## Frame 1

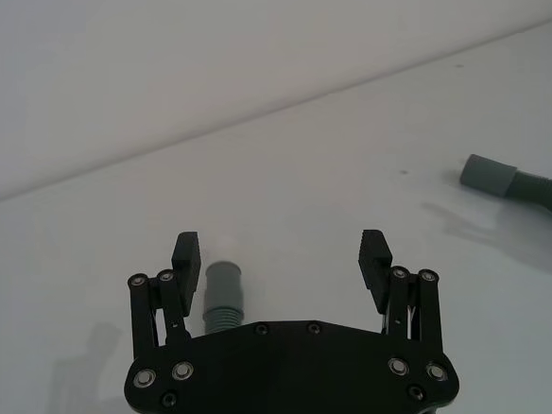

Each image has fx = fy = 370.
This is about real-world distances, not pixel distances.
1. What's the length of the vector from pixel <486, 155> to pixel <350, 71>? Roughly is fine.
18 cm.
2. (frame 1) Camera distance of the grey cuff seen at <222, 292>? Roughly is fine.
24 cm.
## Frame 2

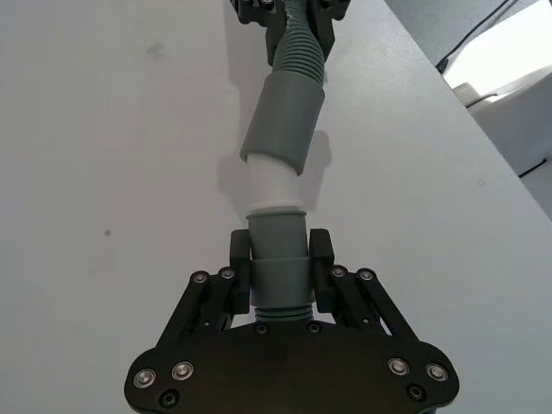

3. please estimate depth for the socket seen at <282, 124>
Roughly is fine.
18 cm.
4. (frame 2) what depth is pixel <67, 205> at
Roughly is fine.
29 cm.
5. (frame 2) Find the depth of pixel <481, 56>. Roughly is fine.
77 cm.
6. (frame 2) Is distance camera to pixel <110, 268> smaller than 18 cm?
No.
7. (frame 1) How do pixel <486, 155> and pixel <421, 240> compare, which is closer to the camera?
Pixel <421, 240>.
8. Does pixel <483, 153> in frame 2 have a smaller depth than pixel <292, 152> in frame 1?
Yes.
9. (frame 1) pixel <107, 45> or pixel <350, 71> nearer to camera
Pixel <107, 45>.
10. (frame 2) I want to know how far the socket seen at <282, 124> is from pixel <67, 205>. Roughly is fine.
20 cm.
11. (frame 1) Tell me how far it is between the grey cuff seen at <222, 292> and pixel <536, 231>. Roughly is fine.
23 cm.
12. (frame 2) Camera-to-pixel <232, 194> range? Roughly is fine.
29 cm.
